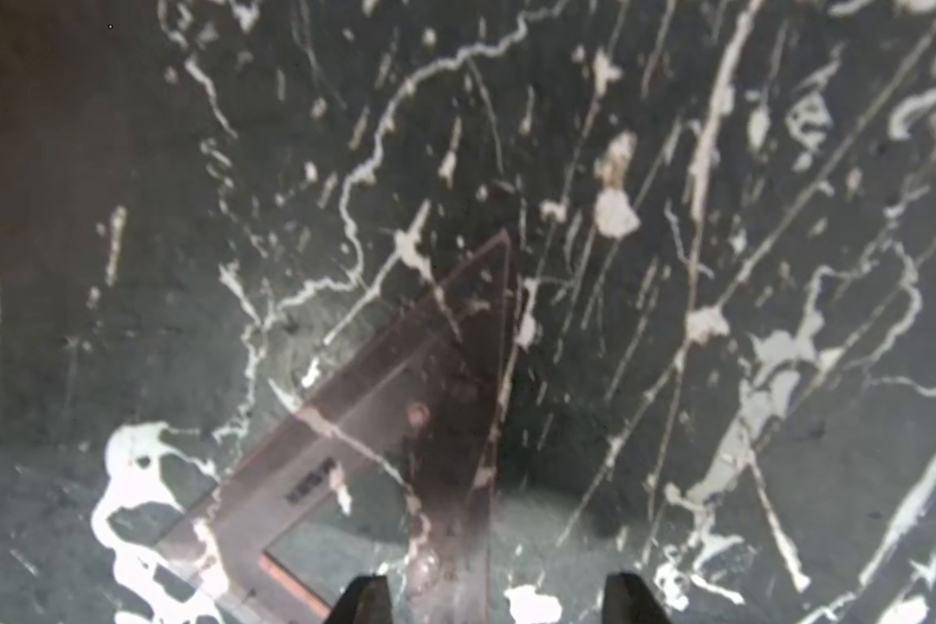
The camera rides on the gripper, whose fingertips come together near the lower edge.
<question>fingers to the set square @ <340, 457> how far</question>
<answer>36 mm.</answer>
